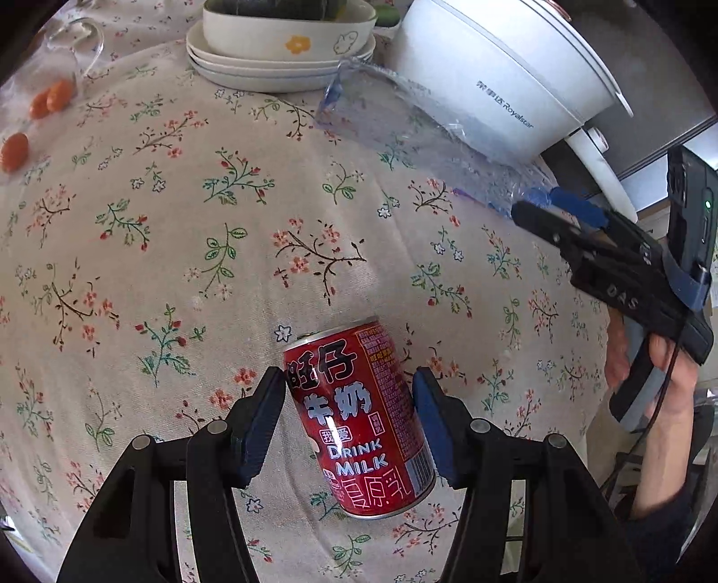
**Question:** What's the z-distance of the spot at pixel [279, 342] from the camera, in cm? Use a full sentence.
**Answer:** The depth of the spot at pixel [279, 342] is 14.4 centimetres.

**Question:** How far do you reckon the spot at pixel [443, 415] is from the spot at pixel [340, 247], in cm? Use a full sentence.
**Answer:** The Euclidean distance from the spot at pixel [443, 415] to the spot at pixel [340, 247] measures 11.8 centimetres.

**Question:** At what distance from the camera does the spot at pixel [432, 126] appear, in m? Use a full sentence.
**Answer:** The depth of the spot at pixel [432, 126] is 0.226 metres.

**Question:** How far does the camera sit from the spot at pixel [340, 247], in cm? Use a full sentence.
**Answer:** The z-distance from the camera to the spot at pixel [340, 247] is 16.8 centimetres.

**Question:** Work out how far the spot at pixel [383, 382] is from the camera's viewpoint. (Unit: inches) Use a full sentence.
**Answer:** The spot at pixel [383, 382] has a depth from the camera of 4.2 inches.

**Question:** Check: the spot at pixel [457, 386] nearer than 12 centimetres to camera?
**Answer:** no

